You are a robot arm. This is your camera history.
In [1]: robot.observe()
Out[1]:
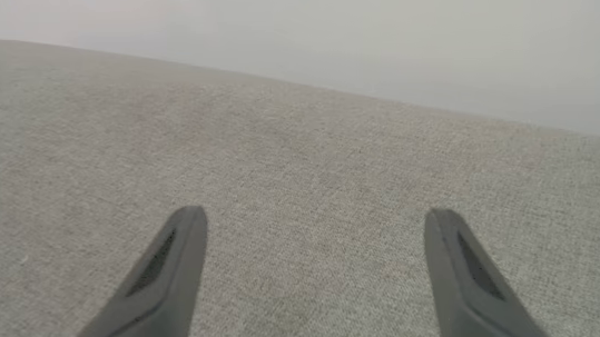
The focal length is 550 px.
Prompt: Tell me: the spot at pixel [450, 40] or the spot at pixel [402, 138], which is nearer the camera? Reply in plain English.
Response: Out of the spot at pixel [450, 40] and the spot at pixel [402, 138], closest to the camera is the spot at pixel [402, 138].

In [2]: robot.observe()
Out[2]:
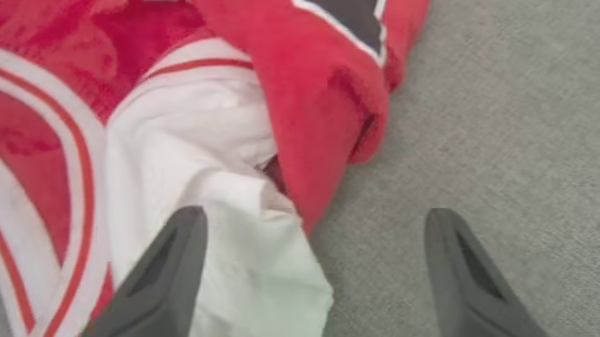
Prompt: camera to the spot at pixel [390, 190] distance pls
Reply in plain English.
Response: From where the picture was taken, the spot at pixel [390, 190] is about 0.200 m away.

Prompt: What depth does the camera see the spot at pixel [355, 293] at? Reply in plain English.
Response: Seen from the camera, the spot at pixel [355, 293] lies at a depth of 0.184 m.

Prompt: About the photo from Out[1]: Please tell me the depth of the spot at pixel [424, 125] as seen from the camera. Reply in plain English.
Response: The estimated depth of the spot at pixel [424, 125] from the camera is 0.272 m.

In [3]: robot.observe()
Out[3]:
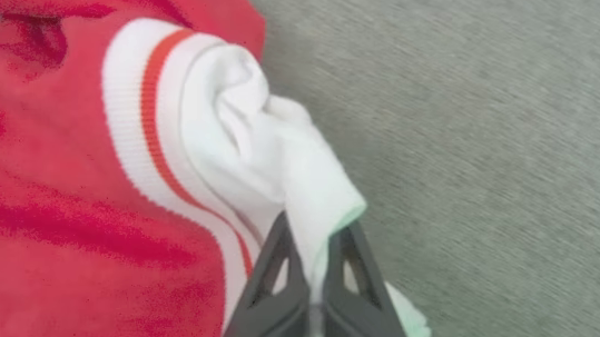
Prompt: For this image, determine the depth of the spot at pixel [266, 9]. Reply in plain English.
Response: Looking through the camera, the spot at pixel [266, 9] is about 0.204 m away.

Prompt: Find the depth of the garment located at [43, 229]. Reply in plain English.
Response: The distance between the lens and the garment located at [43, 229] is 0.153 m.

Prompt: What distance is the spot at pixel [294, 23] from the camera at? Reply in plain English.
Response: The range from the camera to the spot at pixel [294, 23] is 0.202 m.

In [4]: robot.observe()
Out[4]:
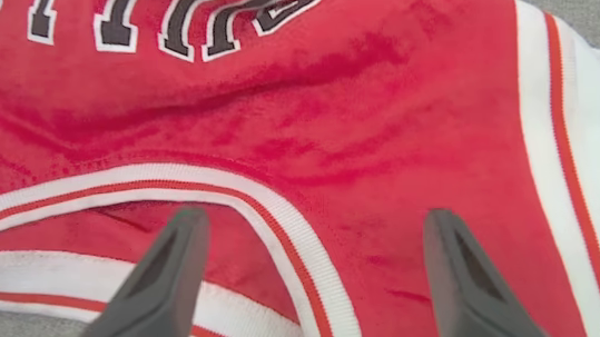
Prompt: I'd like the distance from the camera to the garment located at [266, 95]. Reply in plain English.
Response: Relative to the camera, the garment located at [266, 95] sits at a depth of 0.189 m.

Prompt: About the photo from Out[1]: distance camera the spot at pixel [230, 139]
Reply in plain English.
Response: Along the camera's viewing axis, the spot at pixel [230, 139] is 0.273 m out.

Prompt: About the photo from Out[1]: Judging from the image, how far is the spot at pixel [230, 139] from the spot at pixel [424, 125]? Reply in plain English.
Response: Between the spot at pixel [230, 139] and the spot at pixel [424, 125], the distance is 0.096 m.

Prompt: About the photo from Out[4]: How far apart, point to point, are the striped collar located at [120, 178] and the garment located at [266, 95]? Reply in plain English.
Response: The straight-line distance between the striped collar located at [120, 178] and the garment located at [266, 95] is 0.059 m.

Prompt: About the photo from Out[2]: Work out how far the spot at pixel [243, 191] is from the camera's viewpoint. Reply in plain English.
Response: The distance between the camera and the spot at pixel [243, 191] comes out to 0.128 m.

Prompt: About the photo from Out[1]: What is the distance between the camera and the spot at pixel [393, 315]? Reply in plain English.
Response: The scene depth at the spot at pixel [393, 315] is 0.179 m.

